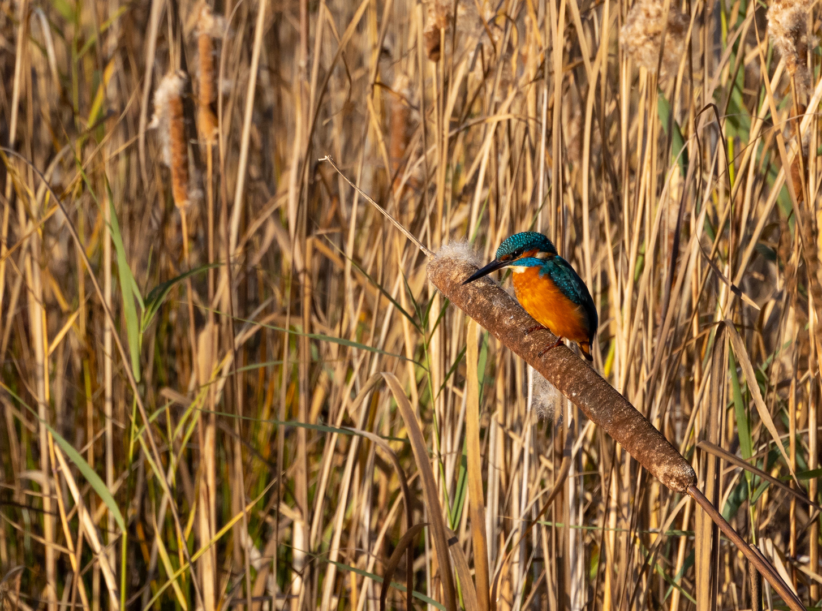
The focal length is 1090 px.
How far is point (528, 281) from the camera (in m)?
0.867
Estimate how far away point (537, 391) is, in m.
0.910
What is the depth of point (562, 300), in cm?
84.2
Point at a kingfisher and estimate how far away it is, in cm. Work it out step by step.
Pixel: (546, 288)
Opposite edges: (506, 239), (593, 359)
Span in pixels = sqrt((593 - 506)^2 + (359 - 239)^2) = 148 px
Actual span ≈ 11.5 cm
Distance from the camera = focal length * actual span / span in pixels = 1090 * 11.5 / 148 = 84.7 cm
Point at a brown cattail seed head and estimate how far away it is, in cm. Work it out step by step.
Pixel: (173, 132)
Opposite edges: (168, 74), (180, 206)
Span in pixels = sqrt((180 - 168)^2 + (206 - 74)^2) = 133 px
Actual span ≈ 13.7 cm
Distance from the camera = focal length * actual span / span in pixels = 1090 * 13.7 / 133 = 112.3 cm
